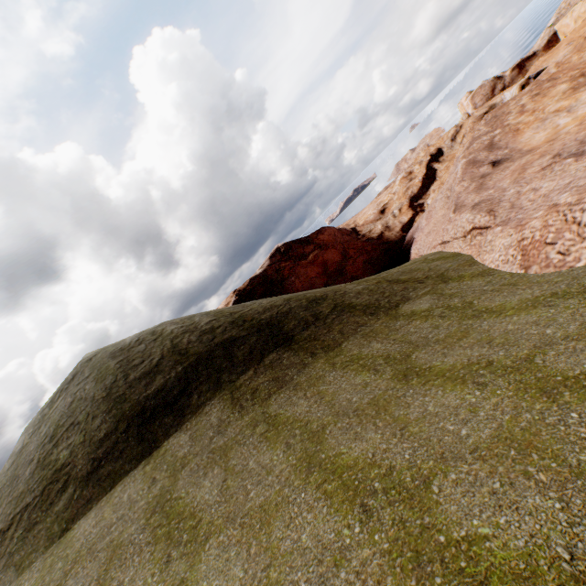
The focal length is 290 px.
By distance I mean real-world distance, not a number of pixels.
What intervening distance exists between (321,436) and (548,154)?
17.1 meters

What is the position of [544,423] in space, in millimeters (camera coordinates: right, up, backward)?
(3411, -1771, -3977)

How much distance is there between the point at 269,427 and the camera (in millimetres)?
8133

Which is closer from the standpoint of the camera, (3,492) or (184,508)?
(184,508)

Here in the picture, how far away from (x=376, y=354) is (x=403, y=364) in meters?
1.35

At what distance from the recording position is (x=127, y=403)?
466 inches

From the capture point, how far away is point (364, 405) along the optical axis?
6.98 m

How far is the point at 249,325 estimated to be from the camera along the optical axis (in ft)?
45.6

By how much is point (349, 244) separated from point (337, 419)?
1023 inches

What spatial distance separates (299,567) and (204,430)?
244 inches

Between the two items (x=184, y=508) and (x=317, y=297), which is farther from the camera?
(x=317, y=297)

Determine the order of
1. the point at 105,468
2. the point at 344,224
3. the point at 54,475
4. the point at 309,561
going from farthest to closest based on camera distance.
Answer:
the point at 344,224, the point at 54,475, the point at 105,468, the point at 309,561

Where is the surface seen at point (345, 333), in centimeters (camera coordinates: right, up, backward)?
(205, -159, -1142)

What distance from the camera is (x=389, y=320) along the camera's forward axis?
1112cm

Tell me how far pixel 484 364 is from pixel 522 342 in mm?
926

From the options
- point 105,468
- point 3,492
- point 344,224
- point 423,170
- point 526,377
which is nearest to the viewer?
point 526,377

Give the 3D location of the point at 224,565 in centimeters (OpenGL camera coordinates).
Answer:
(-113, -450, -484)

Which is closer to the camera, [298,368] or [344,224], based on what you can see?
[298,368]

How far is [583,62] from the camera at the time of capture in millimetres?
23125

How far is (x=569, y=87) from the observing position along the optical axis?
21.1m

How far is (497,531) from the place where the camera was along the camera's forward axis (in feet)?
9.99

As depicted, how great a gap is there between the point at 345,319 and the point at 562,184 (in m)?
9.24

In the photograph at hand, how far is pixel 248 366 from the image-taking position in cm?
1152
